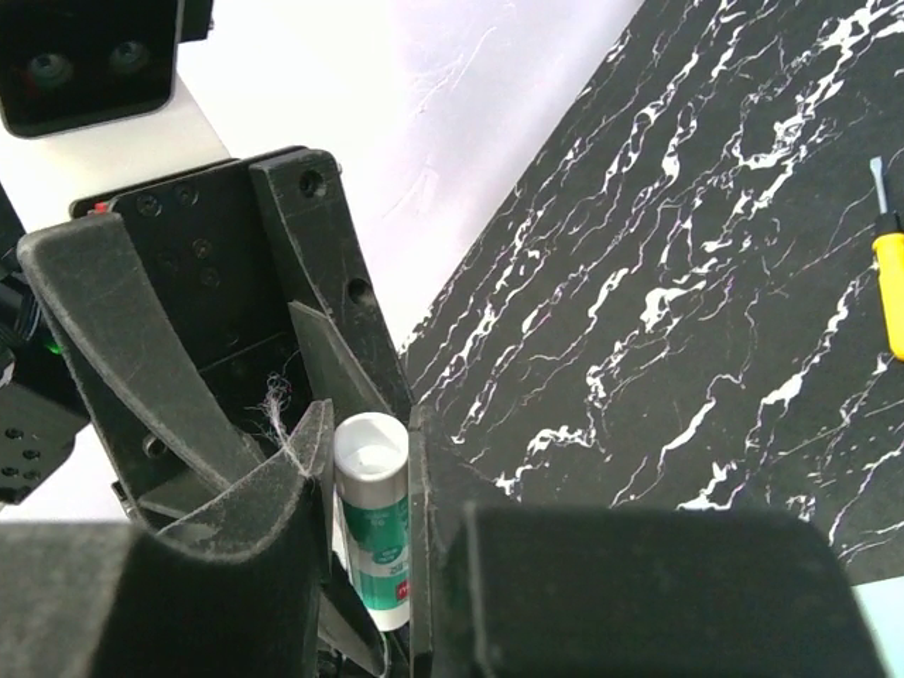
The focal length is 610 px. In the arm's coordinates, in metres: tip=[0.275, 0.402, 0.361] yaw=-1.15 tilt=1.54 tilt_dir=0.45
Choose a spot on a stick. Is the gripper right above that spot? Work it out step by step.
Stick: pixel (375, 523)
Spot straight below the gripper: (825, 632)
Error right in the picture ≈ -0.003 m
Error up in the picture ≈ -0.025 m, ignoring height (the point only appears above the landing spot because of the viewpoint)
Picture right, in the arm's axes = (cos(yaw), sin(yaw)) = (cos(-1.15), sin(-1.15)) = (0.408, -0.913)
Picture up, in the arm's axes = (-sin(yaw), cos(yaw)) = (0.913, 0.408)
Move = error right · picture right + error up · picture up = -0.003 · (0.408, -0.913) + (-0.025) · (0.913, 0.408) = (-0.024, -0.007) m
Target = tip + move = (0.275, 0.402) + (-0.024, -0.007) = (0.251, 0.395) m
Length of the move = √((-0.024)² + (-0.007)²) = 0.025 m
Lined up (within 0.02 m)? 0.025 ≥ 0.02, so no
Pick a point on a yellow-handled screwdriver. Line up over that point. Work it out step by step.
Yellow-handled screwdriver: pixel (897, 290)
Spot straight below the gripper: (825, 632)
Error right in the picture ≈ 0.115 m
Error up in the picture ≈ 0.168 m
Picture right, in the arm's axes = (cos(yaw), sin(yaw)) = (cos(-1.15), sin(-1.15)) = (0.408, -0.913)
Picture up, in the arm's axes = (-sin(yaw), cos(yaw)) = (0.913, 0.408)
Move = error right · picture right + error up · picture up = 0.115 · (0.408, -0.913) + 0.168 · (0.913, 0.408) = (0.200, -0.036) m
Target = tip + move = (0.275, 0.402) + (0.200, -0.036) = (0.475, 0.366) m
Length of the move = √(0.200² + (-0.036)²) = 0.203 m
Lined up before the move (within 0.02 m)? 0.203 ≥ 0.02, so no
